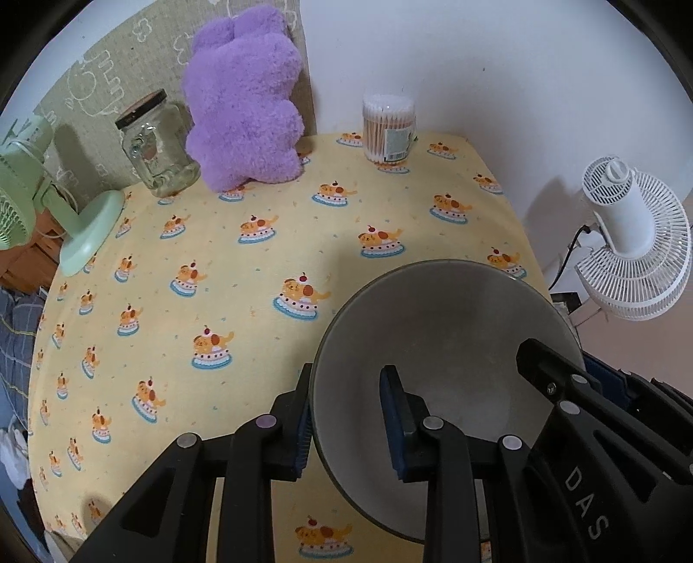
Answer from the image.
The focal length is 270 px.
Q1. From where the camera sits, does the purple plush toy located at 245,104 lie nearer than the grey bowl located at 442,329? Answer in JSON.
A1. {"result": false}

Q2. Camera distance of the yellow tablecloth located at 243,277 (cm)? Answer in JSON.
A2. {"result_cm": 21.3}

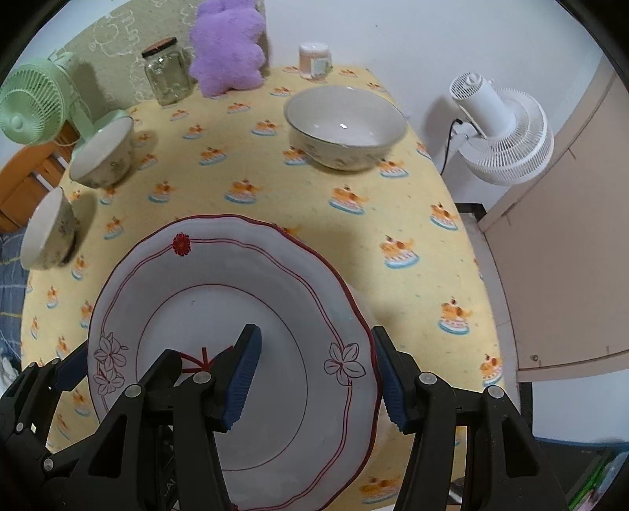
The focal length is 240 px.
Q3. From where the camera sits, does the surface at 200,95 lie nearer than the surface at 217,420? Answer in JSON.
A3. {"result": false}

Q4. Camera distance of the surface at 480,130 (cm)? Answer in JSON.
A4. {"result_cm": 38.7}

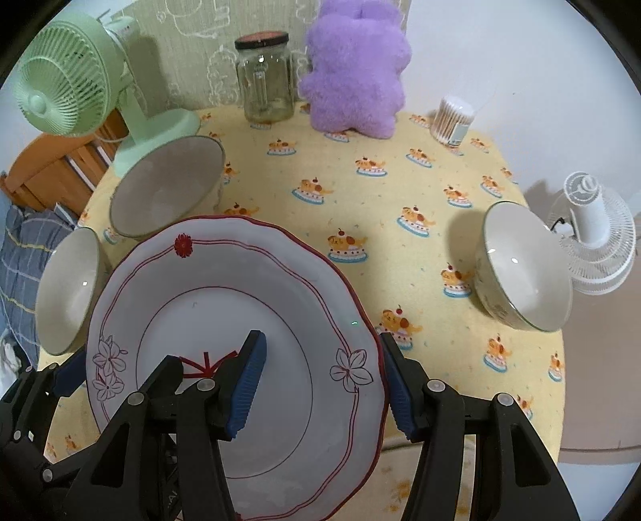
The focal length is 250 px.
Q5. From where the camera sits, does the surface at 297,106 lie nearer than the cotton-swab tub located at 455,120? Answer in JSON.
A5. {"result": false}

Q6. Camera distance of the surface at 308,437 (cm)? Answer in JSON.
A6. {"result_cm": 10.4}

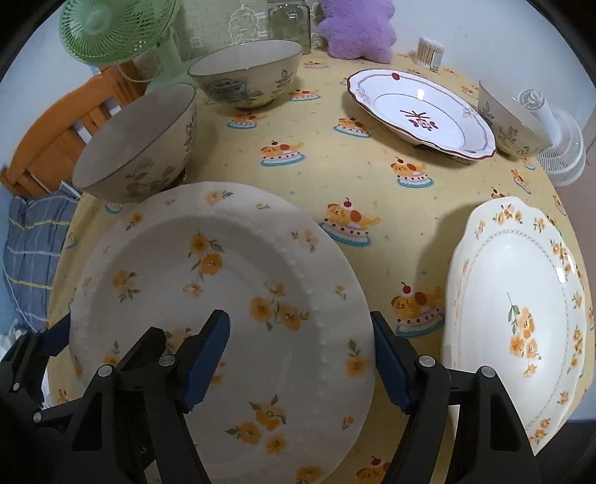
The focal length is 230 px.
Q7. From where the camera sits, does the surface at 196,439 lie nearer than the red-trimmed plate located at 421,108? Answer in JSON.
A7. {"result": true}

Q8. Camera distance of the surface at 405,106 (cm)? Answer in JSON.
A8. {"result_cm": 21.1}

